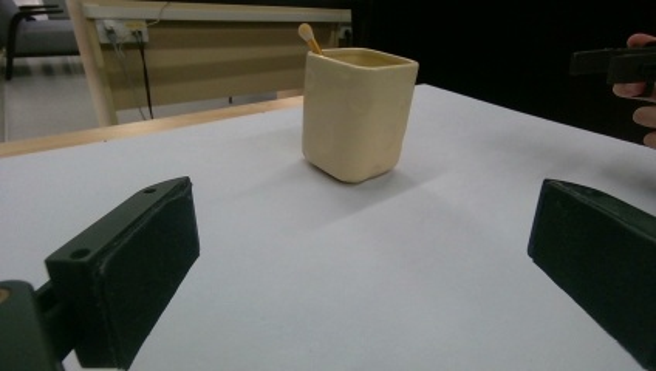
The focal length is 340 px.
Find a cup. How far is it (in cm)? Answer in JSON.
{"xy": [356, 112], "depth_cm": 28.2}
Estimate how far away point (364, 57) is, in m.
0.350
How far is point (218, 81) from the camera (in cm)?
163.2
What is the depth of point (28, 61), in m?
3.283
